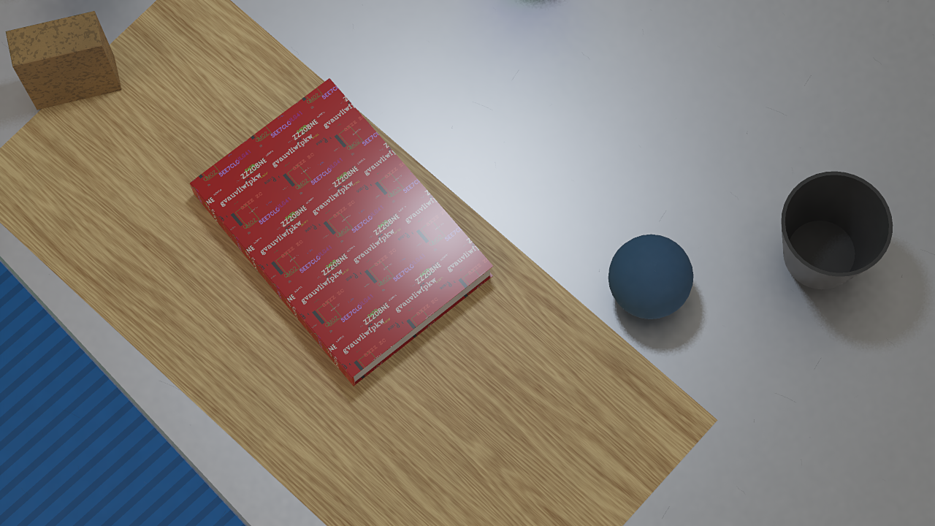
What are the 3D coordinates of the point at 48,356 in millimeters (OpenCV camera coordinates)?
(-507, 114, 2345)

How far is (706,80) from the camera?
1.611 metres

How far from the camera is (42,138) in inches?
62.89

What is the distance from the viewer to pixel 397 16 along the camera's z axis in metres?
1.630

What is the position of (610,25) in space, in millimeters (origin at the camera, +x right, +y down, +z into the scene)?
(120, -199, 1627)

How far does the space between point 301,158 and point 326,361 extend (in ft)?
0.542

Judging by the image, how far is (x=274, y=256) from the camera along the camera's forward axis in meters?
1.537

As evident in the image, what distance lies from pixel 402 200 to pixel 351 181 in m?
0.044

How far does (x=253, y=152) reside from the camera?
1.564 meters

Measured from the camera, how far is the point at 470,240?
1540mm

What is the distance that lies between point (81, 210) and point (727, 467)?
1.834 ft

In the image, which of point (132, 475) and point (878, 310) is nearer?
point (878, 310)

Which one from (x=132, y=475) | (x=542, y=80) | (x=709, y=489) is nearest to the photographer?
(x=709, y=489)

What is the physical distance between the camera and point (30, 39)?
1.525 meters

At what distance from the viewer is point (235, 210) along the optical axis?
1.549 metres

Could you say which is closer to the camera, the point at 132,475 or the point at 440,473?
the point at 440,473

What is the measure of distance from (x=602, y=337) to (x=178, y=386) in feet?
1.110
